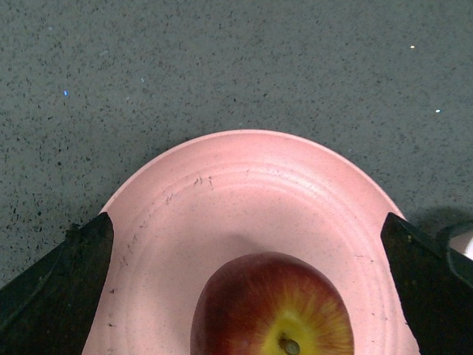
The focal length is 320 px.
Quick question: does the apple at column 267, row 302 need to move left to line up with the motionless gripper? yep
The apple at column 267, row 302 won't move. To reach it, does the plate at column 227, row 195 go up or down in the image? down
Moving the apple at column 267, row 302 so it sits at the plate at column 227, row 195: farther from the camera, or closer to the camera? farther
